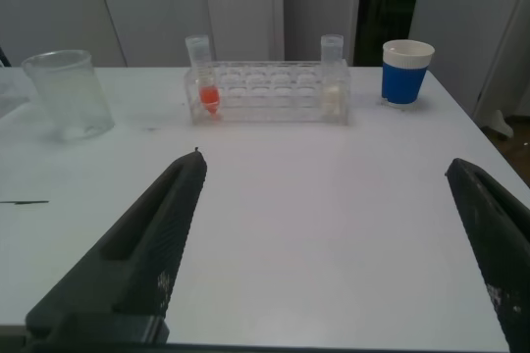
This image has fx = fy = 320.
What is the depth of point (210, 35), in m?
1.330
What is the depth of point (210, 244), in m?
0.313
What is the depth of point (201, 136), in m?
0.459
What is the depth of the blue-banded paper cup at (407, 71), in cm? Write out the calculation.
True span ~ 10.2 cm
Edge pixels: (407, 104), (408, 40)
Apparent span = sqrt((408 - 407)**2 + (104 - 40)**2) = 64 px
Distance from the camera = focal length * true span / apparent span = 320 * 10.2 / 64 = 51.0 cm
